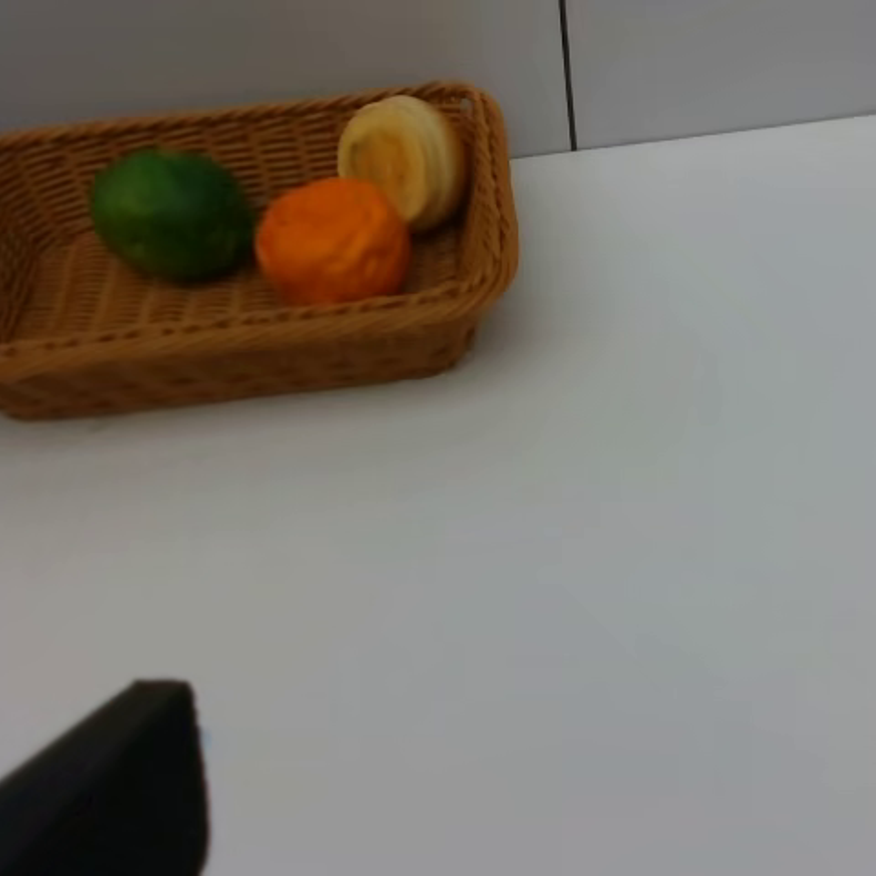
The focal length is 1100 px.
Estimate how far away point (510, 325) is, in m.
0.573
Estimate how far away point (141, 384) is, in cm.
51.7
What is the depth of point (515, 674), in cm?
42.5
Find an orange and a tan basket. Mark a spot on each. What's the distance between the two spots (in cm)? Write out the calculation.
Orange: at (333, 245), depth ≈ 52.7 cm
Tan basket: at (101, 338), depth ≈ 48.3 cm
Offset across the image ≈ 10.4 cm
Depth offset = 52.7 − 48.3 = 4.4 cm
Total distance = √(offset across the image² + depth offset²) = √(10.4² + 4.4²) = 11.3 cm
